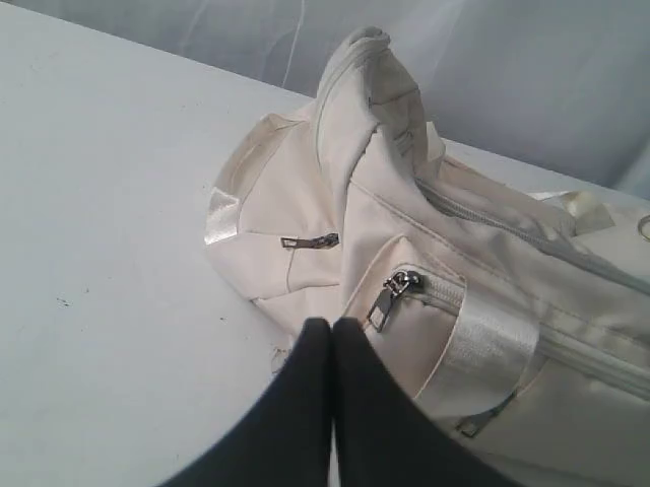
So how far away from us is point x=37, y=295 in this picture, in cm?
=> Roughly 28.0 cm from the viewpoint.
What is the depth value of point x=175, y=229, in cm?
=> Around 37.1 cm.
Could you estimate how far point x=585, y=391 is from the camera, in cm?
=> Roughly 22.6 cm.
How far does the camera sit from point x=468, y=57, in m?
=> Its depth is about 0.744 m.
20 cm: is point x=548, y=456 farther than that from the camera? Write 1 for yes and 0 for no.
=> 1
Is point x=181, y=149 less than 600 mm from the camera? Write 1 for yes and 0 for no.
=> 1
